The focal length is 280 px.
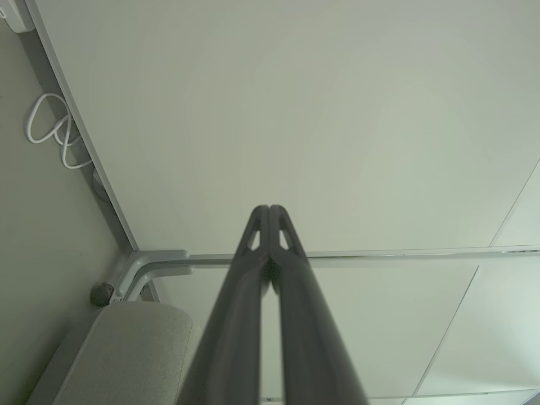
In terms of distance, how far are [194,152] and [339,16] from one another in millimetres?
451

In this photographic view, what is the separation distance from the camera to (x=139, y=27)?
545 mm

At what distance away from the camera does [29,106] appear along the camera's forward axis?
60.3 centimetres

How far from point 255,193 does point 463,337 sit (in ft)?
3.800

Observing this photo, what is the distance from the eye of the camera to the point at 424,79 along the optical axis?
0.590 meters

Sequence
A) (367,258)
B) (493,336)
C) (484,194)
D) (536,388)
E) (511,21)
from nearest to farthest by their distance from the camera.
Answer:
1. (511,21)
2. (484,194)
3. (367,258)
4. (493,336)
5. (536,388)

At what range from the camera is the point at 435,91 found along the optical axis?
605mm

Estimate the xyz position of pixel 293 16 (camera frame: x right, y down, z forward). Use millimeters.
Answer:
(47, -371, 529)

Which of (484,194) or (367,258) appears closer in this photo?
(484,194)

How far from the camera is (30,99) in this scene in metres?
0.605

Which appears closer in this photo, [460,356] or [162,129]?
[162,129]

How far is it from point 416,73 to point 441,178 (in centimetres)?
30.8

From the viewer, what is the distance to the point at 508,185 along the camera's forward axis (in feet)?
2.445

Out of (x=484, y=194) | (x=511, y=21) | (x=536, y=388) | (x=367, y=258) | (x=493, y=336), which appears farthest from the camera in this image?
(x=536, y=388)

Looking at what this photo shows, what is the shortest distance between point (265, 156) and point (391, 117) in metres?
0.321

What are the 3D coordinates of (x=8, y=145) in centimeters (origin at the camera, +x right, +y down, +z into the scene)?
(-54.0, -11.7, 55.4)

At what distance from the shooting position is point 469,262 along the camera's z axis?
907mm

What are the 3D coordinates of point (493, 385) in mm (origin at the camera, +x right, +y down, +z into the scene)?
(1261, 1040, 1482)

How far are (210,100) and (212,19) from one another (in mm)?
162

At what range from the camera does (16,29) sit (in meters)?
0.549

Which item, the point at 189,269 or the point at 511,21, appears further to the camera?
the point at 189,269

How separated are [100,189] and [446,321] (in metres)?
1.391

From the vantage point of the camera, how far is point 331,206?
2.654 ft
